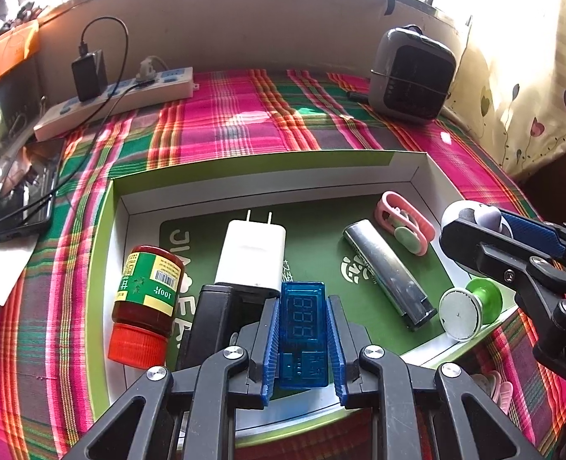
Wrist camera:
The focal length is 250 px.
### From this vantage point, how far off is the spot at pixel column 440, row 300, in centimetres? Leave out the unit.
13.0

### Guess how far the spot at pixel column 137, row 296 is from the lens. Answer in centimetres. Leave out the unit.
9.3

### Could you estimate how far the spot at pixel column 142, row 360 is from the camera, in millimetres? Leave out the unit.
82

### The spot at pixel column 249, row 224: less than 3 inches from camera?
No.

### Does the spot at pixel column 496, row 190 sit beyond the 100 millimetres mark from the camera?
Yes.

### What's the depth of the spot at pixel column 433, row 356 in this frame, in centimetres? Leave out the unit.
11.6

